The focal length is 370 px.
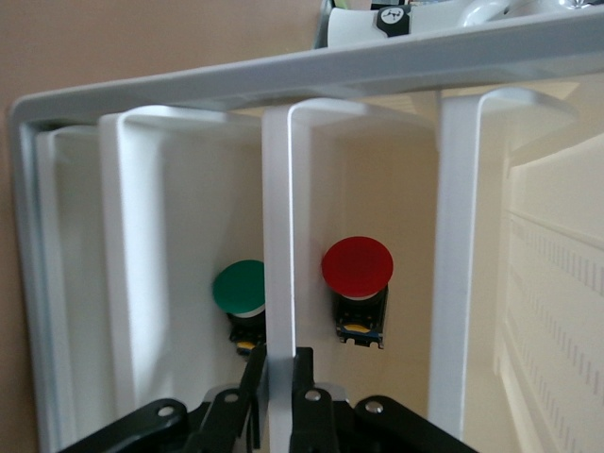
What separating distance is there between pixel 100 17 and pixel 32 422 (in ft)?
0.831

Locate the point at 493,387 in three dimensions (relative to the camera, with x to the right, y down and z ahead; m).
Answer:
(0.215, 0.179, 0.414)

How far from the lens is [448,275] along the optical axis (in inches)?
4.83

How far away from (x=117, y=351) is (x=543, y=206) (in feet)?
1.022

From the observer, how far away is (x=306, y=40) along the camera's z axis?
0.580 m

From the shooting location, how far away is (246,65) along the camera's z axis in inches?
5.45

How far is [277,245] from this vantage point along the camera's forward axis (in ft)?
0.476

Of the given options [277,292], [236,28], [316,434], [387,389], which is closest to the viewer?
[316,434]

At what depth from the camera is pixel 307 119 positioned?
15.5 centimetres

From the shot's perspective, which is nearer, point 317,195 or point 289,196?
point 289,196

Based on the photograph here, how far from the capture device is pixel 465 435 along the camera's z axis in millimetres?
383

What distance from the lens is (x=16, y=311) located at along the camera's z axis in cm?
19.9

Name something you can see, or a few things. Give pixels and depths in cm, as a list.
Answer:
- white cabinet (283,75): 13.5 cm

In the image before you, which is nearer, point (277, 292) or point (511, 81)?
point (511, 81)

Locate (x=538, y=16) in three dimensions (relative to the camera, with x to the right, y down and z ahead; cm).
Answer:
(6.9, -6.3, 10.6)

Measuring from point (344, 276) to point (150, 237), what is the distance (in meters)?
0.101

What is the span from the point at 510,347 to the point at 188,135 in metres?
0.381

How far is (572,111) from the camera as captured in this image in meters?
0.146
